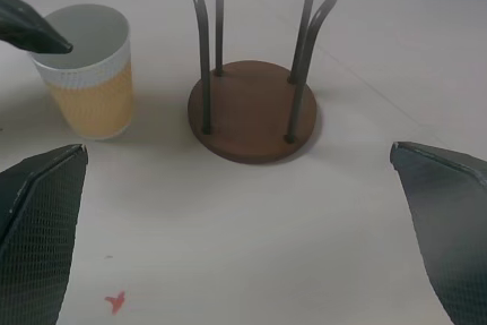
Input: I'm trying to tell which is farther from the camera, the paper cup seen at (x=88, y=82) or the holder seen at (x=262, y=121).
Output: holder
Input: Report the longest visible dimension of the paper cup seen at (x=88, y=82). Give it in mm. No need to be exact. Number only.
Output: 100
Input: What's the actual width across the paper cup seen at (x=88, y=82) in mm? No need to be exact. Number only.
Output: 59
